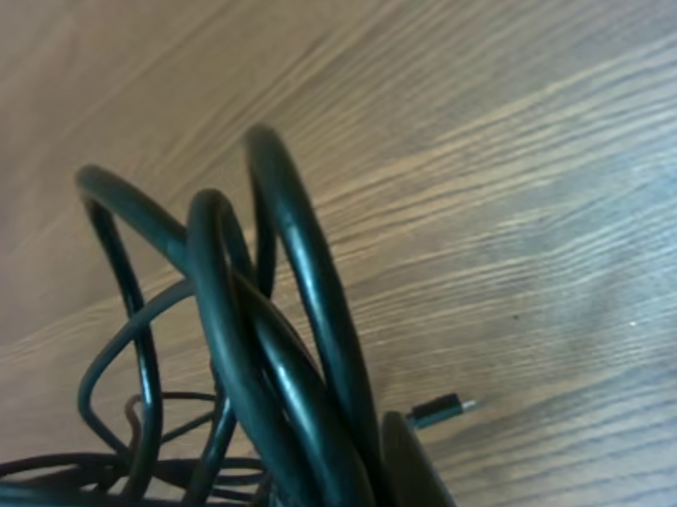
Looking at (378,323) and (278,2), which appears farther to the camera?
(278,2)

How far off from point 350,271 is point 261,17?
0.779 ft

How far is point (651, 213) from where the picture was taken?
0.268 m

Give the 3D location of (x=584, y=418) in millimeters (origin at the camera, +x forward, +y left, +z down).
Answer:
(283, -133, 88)

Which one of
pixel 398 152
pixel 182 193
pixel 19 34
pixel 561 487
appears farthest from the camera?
pixel 19 34

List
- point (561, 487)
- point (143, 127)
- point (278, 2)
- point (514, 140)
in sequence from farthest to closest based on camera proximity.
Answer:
point (143, 127)
point (278, 2)
point (514, 140)
point (561, 487)

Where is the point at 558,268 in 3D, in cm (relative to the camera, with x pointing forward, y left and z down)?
(29.5, -12.4, 0.8)

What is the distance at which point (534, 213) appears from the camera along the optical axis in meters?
0.305

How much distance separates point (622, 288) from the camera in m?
0.274

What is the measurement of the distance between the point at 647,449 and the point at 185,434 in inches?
14.36

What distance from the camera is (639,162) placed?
0.272m

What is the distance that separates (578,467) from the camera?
0.284 meters

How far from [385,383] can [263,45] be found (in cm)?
29.3

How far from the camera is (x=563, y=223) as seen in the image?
0.295 meters

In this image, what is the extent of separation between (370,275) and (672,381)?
19.1 cm

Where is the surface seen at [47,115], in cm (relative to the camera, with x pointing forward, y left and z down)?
(68.1, 35.7, -17.0)

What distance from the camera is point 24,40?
72.1 centimetres

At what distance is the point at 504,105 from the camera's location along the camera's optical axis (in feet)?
1.050

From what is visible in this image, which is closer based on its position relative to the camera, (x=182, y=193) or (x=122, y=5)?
(x=182, y=193)

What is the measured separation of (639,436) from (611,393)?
24mm

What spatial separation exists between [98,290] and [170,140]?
18.1 centimetres

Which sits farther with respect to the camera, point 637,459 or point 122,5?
point 122,5

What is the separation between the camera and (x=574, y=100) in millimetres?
294
